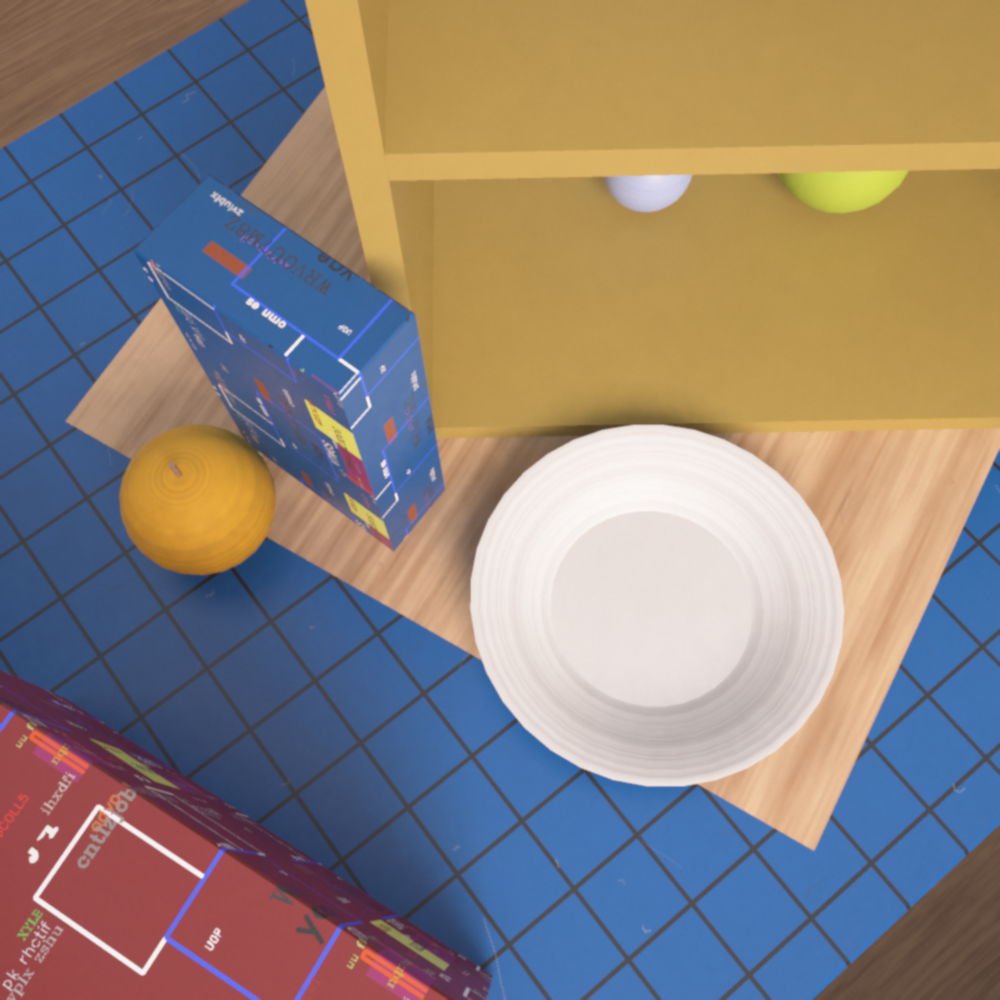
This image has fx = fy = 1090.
Query: How far is the box located at (302, 357) located from the plate located at (657, 605)?
Result: 20.4 centimeters.
Query: Could you estimate how far the point at (26, 21) is from the camera?
Result: 161.1 centimeters.
Query: Estimate depth: the box located at (302, 357).
Result: 33.6 centimeters.
Query: Which is the more distant of the plate located at (657, 605) and the point at (341, 908)?
Result: The plate located at (657, 605).
Query: Which one is closer to the lens, the point at (599, 429) or the point at (768, 27), in this image?
Result: The point at (768, 27).
